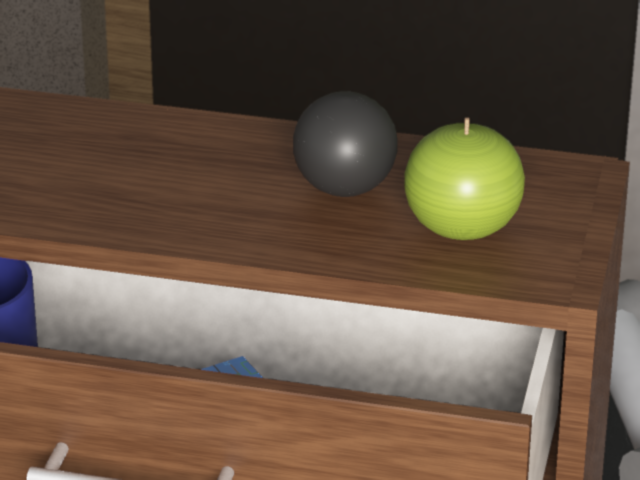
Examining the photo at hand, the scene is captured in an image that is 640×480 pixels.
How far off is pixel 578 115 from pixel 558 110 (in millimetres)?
32

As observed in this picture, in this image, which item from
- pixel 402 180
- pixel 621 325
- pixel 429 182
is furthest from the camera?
pixel 621 325

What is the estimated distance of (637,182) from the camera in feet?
11.535

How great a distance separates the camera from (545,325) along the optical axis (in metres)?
1.374

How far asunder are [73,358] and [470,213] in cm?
25.4

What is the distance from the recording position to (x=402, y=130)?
3.652m

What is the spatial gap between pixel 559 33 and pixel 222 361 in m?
2.013

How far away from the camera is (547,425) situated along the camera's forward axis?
1.449m

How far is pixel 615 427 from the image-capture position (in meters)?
2.275

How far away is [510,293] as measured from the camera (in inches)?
54.16

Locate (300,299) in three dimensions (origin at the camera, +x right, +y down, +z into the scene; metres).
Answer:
(-0.013, 0.039, 1.510)

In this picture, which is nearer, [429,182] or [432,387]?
[429,182]

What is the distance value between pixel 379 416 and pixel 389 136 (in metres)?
0.208

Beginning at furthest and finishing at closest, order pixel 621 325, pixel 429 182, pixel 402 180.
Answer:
1. pixel 621 325
2. pixel 402 180
3. pixel 429 182

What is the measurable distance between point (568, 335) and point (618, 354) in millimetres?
477

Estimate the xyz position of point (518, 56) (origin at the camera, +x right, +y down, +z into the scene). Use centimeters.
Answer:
(30.4, -28.1, 352.0)

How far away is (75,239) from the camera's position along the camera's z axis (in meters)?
1.424

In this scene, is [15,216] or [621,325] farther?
[621,325]

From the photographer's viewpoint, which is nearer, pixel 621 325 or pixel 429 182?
pixel 429 182

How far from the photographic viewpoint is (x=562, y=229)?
1437 mm

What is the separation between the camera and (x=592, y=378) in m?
1.395

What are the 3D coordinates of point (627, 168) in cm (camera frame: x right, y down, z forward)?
(20.1, -4.7, 149.9)

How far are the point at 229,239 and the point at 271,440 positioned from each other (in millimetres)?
146
